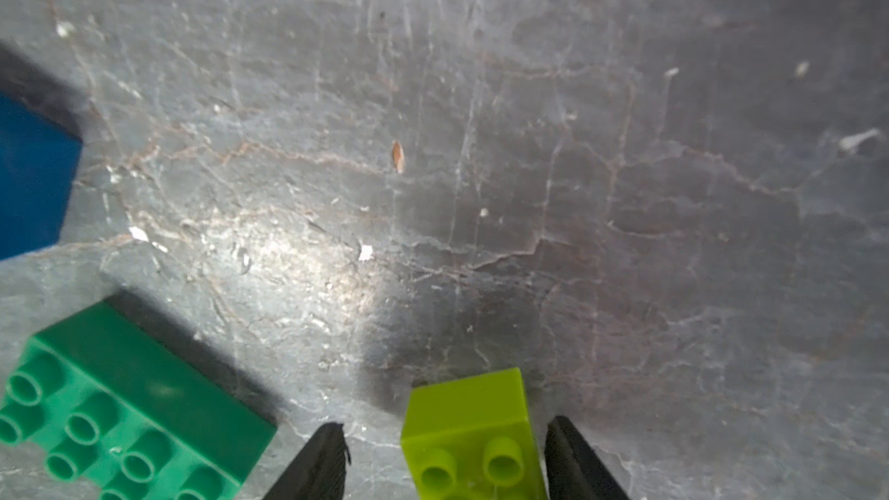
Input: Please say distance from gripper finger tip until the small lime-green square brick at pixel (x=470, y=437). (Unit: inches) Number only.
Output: 0.6
